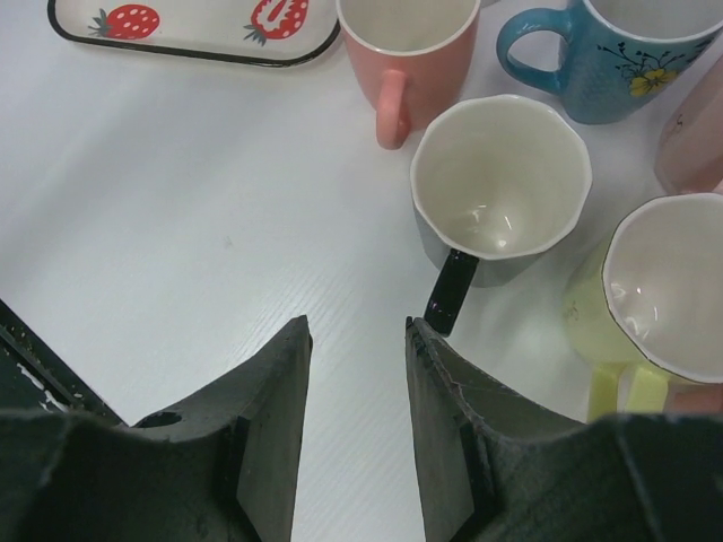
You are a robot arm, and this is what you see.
the blue mug at [634, 40] offset from the gripper tips along pointing direction = 6.5 in
axial distance tip to the strawberry tray at [266, 33] = 12.6 in
tool tip to the glossy ceramic pink mug at [408, 36] along axis = 9.6 in
end effector lateral offset to the strawberry tray at [266, 33] = Left 3.0 in
the blue mug at [634, 40] side-to-side offset from the gripper axis = Right 5.5 in
the glossy ceramic pink mug at [408, 36] sideways distance from gripper = Right 1.3 in
